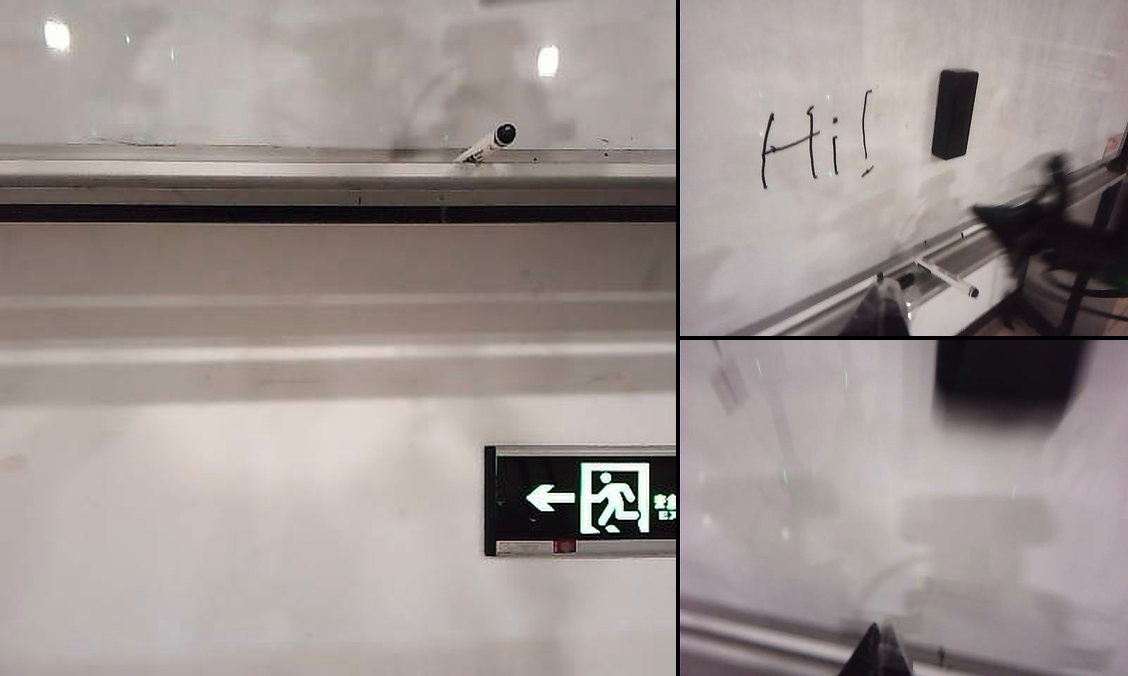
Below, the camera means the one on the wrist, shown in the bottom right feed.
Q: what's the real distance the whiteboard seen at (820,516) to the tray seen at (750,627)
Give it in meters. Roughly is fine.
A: approx 0.14 m
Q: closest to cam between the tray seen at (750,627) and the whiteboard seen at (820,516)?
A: The whiteboard is nearer.
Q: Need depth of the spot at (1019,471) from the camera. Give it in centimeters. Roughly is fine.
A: Its depth is about 15 cm.
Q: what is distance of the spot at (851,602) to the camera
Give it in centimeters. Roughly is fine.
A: 23 cm, roughly.
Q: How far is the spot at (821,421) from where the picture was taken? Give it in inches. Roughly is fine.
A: The spot at (821,421) sits about 7 in away.
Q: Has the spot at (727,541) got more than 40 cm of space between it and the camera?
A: nope
